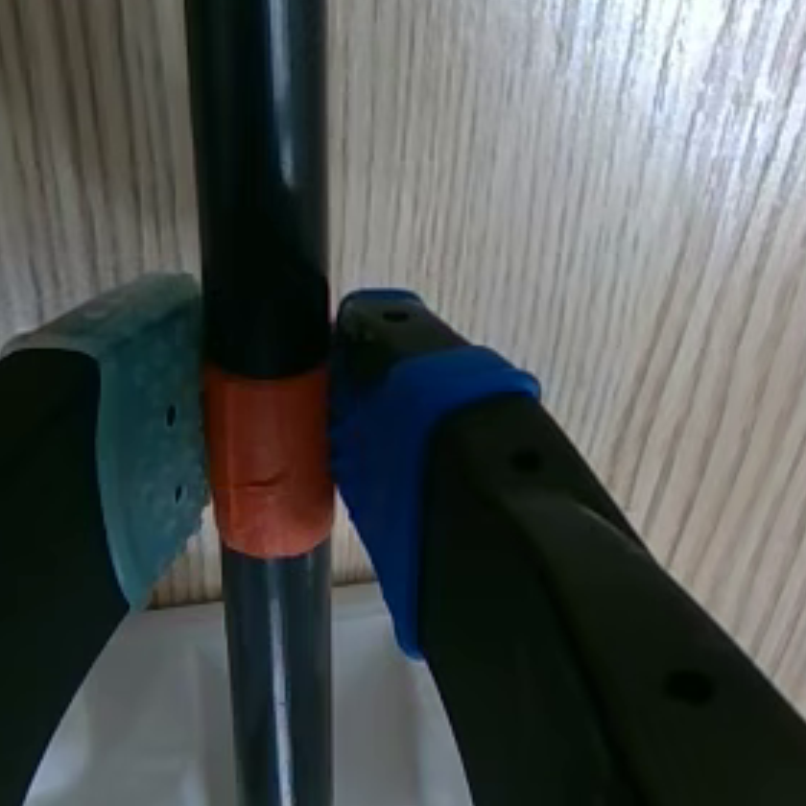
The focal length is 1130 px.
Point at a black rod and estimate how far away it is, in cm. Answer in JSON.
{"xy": [243, 15], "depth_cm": 8.6}
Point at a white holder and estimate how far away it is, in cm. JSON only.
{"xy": [145, 761], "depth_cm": 13.8}
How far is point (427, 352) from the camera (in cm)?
9.6
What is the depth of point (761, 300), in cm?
14.9
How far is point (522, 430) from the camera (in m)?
0.088
